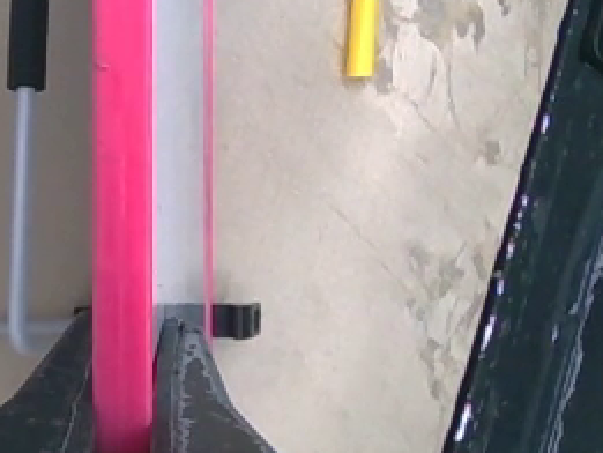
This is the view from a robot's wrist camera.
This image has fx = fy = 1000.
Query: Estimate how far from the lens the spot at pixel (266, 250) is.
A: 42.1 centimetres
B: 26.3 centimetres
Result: A
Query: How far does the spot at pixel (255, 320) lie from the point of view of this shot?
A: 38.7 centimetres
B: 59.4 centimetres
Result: A
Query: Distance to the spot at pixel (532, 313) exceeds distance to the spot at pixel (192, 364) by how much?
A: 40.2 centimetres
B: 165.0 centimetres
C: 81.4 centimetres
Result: A
